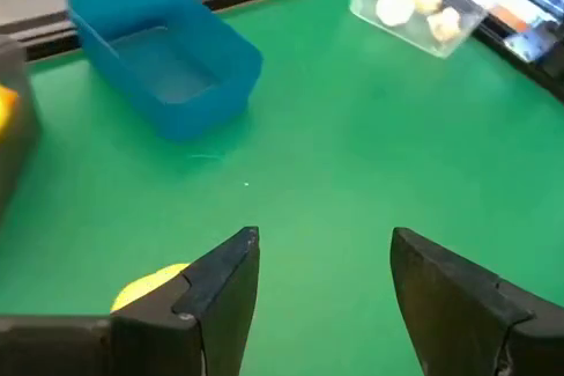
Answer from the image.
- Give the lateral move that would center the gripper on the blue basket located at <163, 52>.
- left: 6.0 inches
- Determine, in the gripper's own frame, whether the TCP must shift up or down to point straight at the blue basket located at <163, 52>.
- up
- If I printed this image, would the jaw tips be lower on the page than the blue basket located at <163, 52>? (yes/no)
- yes
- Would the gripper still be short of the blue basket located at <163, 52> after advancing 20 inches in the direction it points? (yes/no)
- no
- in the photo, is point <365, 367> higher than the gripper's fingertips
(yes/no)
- no
